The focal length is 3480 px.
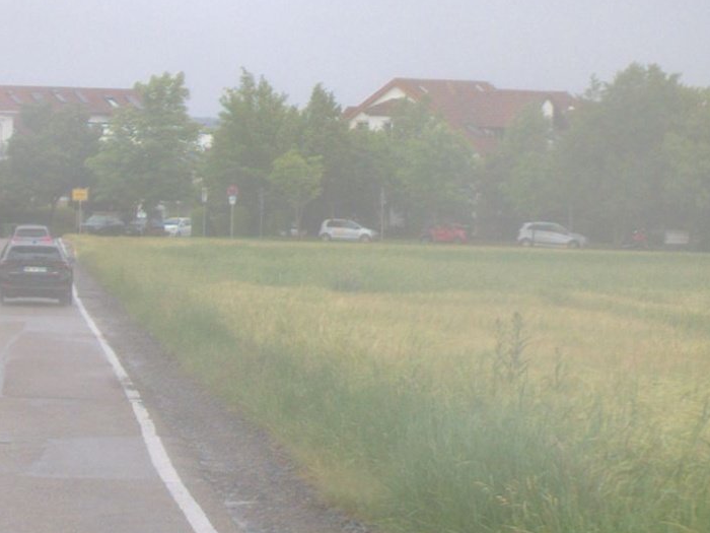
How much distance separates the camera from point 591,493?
14970mm

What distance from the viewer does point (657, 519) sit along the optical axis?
12269 mm

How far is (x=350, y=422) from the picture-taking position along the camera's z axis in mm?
24692

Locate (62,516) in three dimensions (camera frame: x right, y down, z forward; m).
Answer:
(-1.60, 1.35, 18.91)

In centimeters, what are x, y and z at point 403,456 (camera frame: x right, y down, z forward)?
(27, 109, 2009)

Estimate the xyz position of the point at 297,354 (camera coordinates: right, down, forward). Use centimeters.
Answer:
(-54, 83, 3282)

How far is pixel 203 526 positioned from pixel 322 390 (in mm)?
8684

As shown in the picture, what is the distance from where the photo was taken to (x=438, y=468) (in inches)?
658

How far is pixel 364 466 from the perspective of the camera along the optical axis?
2138 cm

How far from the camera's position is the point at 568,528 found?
14.6 m

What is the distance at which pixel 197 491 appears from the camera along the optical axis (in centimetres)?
2057

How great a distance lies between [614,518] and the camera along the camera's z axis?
14632 mm

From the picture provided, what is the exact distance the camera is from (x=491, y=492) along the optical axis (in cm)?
1555
